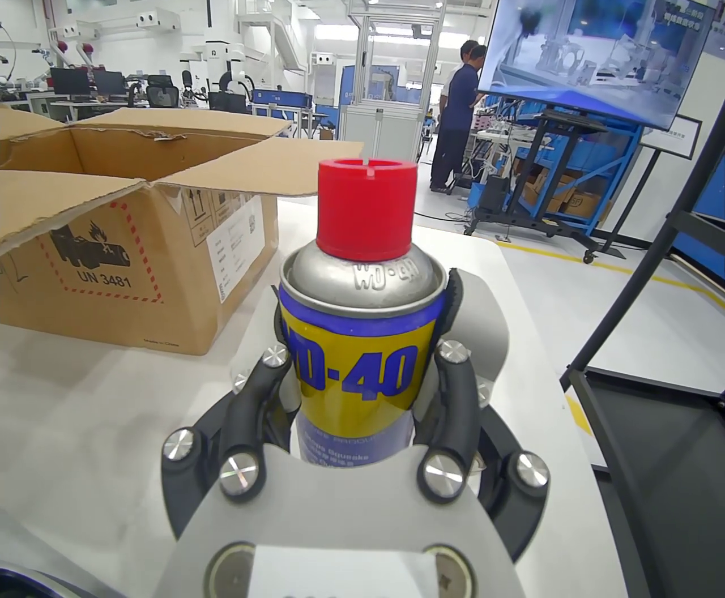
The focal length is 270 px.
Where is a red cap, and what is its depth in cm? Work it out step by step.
Position in the image: (366, 202)
Opposite edges: (365, 261), (368, 162)
Apparent size = √((368 − 365)² + (261 − 162)²) = 99 px
Real size ≈ 2.9 cm
Distance from the camera = focal length × real size ÷ apparent size = 270 × 2.9 ÷ 99 = 7.9 cm
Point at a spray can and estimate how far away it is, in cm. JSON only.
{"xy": [361, 298], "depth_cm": 8.3}
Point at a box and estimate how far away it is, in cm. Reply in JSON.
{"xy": [139, 223], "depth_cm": 17.5}
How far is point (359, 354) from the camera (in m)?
0.09
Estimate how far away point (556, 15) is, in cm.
155.2
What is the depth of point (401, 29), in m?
3.05
